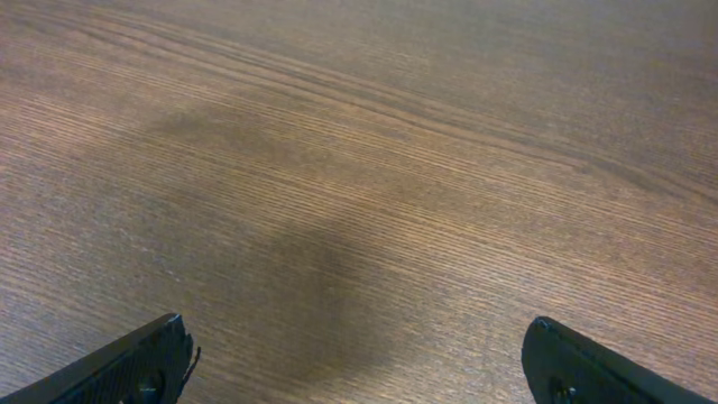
<question>Is point (108, 185) less than 5 inches away from where the picture was taken? (Y/N)</question>
<answer>N.</answer>
<question>Tell me the distance between point (582, 95) and point (199, 165). (Unit: inches) Leave out the unit.</question>
<answer>11.1</answer>
<question>How far is point (614, 72) located from point (634, 250)? (Unit: inches) Leave out the unit.</question>
<answer>6.4</answer>
<question>Give me the depth of point (385, 384). (Unit: inches) Leave out the unit.</question>
<answer>6.7</answer>
<question>closer one? point (199, 165) / point (582, 95)</question>
<answer>point (199, 165)</answer>
<question>Point (634, 250) or point (388, 378), which one's closer?</question>
<answer>point (388, 378)</answer>
